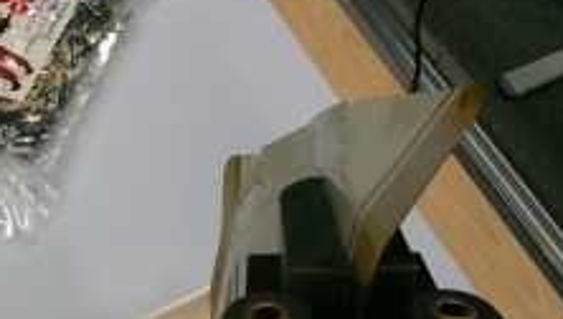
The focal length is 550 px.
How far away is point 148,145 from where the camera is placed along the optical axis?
0.383 metres

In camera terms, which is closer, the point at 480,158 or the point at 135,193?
the point at 135,193

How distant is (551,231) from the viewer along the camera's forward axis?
1290mm

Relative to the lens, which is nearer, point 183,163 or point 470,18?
point 183,163

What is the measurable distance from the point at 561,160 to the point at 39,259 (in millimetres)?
1372

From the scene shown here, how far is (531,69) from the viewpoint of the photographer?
4.840 ft

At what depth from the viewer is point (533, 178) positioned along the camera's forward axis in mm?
1351

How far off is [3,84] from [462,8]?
144.1 cm

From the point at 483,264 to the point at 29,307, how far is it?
0.323m

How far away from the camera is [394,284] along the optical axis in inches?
3.15

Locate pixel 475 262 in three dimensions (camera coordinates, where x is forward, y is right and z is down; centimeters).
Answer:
(42.5, 15.1, 8.0)

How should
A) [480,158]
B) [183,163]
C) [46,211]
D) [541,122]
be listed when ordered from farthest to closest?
[541,122] → [480,158] → [183,163] → [46,211]

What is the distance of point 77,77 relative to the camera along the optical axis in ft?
1.251

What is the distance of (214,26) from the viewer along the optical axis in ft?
1.463

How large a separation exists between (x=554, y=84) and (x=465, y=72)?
0.894 feet

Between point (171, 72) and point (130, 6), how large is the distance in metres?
0.060

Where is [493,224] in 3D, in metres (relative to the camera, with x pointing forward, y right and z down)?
(0.447, 0.172, 0.053)

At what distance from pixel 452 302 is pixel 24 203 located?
326 mm

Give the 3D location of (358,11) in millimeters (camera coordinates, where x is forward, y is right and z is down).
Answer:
(1467, 203, -388)

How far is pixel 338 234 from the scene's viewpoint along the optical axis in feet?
0.289

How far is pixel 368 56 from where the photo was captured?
1.634ft

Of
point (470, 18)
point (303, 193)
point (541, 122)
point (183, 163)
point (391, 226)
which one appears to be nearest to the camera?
point (391, 226)
